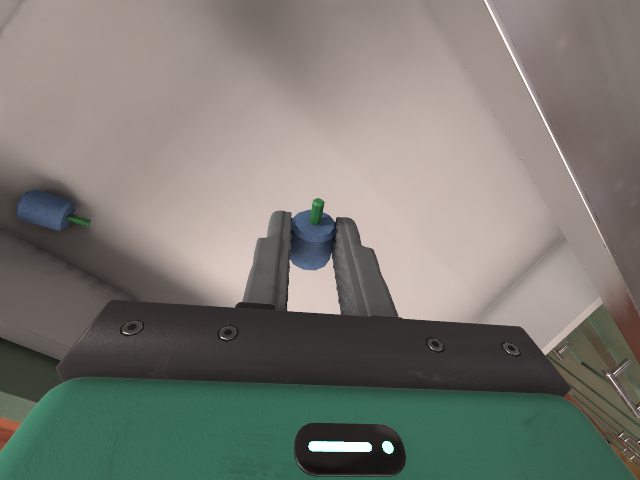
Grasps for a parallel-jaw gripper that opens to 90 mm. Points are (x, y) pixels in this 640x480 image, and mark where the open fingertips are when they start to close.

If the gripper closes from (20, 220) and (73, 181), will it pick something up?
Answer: Yes

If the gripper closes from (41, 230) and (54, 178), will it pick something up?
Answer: Yes

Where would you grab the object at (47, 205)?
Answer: [[46, 229], [68, 185]]

